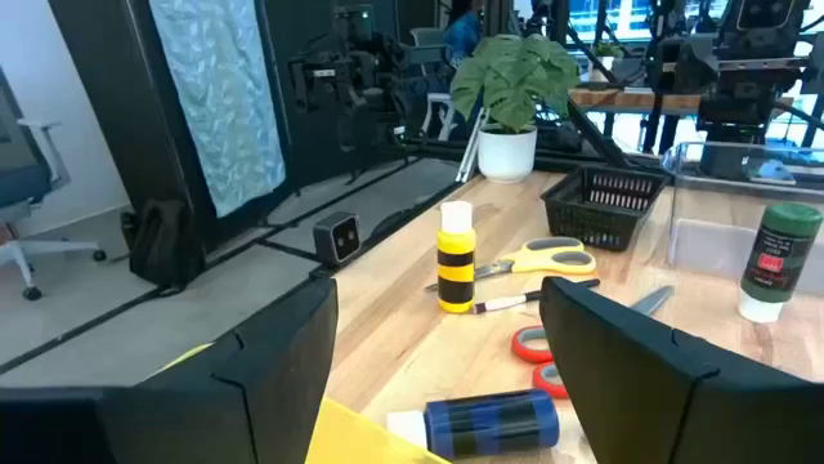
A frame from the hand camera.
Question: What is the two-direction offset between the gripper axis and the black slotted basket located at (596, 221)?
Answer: right by 19.6 cm; down by 9.9 cm

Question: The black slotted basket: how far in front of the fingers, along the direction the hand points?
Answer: 34.2 cm

